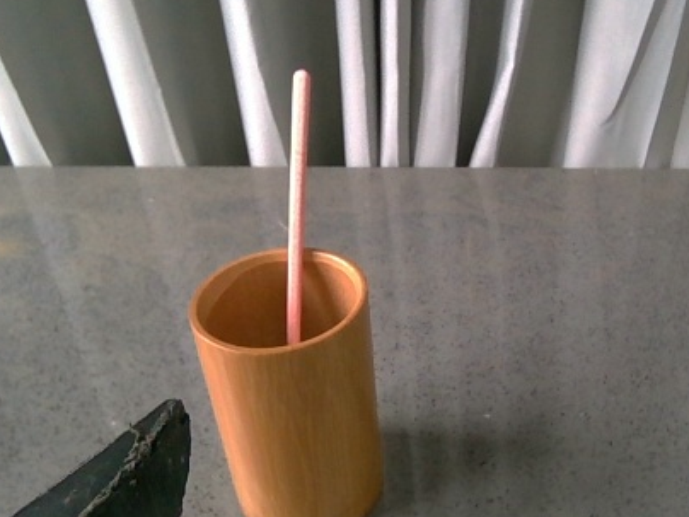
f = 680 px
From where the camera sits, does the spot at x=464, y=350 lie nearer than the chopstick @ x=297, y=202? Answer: no
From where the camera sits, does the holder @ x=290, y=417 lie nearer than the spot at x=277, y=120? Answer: yes
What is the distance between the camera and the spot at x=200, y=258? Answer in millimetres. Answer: Maybe 593 millimetres.
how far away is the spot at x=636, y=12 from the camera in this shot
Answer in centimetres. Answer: Approximately 57.4 centimetres.
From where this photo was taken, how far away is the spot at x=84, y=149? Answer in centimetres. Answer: Roughly 79.1 centimetres.
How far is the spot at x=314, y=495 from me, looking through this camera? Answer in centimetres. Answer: Depth: 32.9 centimetres.
